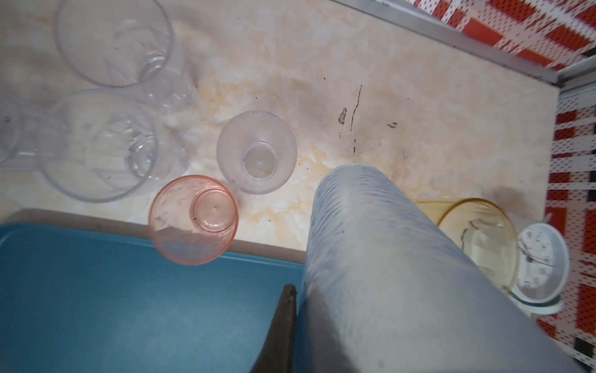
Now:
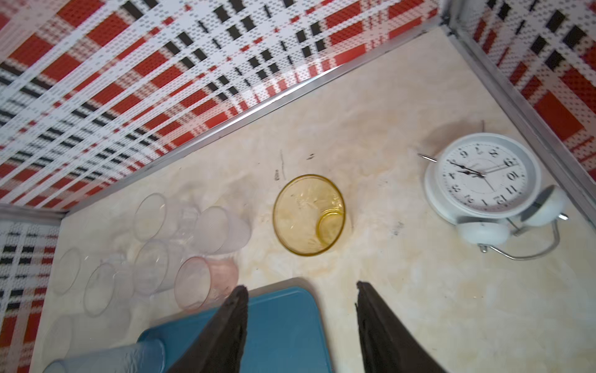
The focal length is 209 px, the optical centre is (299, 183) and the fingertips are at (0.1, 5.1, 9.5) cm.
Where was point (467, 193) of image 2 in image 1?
[519, 273]
